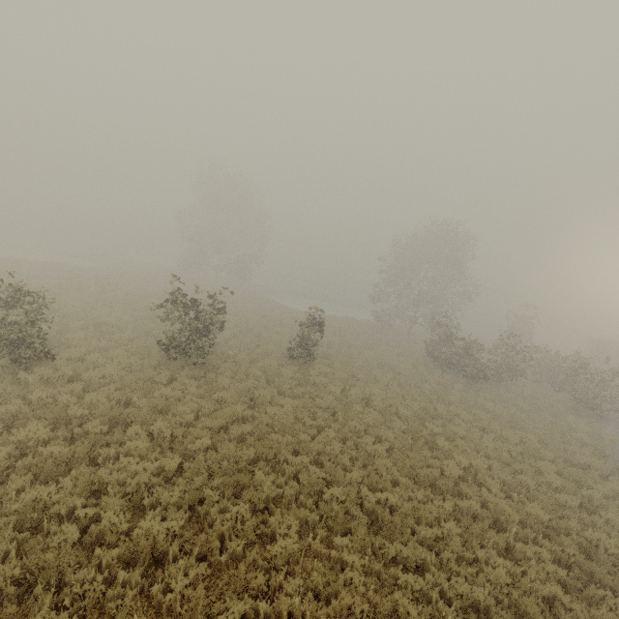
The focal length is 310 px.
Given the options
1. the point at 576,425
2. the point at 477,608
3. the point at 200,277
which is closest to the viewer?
the point at 477,608

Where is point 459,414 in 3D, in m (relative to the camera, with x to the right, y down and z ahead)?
(7.57, 5.28, 15.59)

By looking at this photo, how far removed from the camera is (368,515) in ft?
25.1

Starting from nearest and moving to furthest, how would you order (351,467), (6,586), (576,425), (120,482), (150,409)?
(6,586) → (120,482) → (351,467) → (150,409) → (576,425)

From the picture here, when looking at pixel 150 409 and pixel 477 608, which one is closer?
pixel 477 608

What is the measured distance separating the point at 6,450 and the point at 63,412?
183cm

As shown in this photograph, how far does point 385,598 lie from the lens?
18.6 ft

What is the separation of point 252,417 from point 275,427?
3.88ft

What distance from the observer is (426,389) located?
18.5 m

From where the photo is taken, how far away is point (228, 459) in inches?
326

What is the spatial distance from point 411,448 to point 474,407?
24.6 ft

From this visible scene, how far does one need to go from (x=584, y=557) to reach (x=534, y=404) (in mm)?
15197

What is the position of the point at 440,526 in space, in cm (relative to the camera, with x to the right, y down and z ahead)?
(338, 560, 799)

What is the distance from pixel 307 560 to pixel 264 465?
8.58 ft

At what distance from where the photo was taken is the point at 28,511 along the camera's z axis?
17.9 feet

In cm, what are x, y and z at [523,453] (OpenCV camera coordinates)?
(861, 577, 1244)

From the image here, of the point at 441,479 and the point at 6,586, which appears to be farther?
the point at 441,479

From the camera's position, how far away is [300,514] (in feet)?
22.7

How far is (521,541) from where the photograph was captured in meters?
7.92

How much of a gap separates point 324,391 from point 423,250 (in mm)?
26798

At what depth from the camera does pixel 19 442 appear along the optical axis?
7324mm

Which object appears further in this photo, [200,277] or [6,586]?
[200,277]
